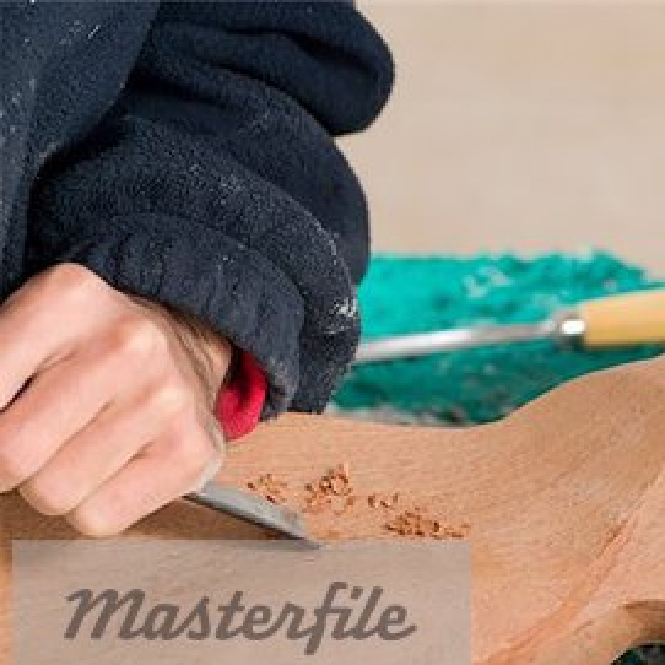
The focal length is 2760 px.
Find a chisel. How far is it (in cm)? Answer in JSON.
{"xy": [253, 511], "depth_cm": 124.2}
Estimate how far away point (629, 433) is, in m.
1.321
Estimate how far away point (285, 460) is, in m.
1.330
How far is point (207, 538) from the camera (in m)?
1.263
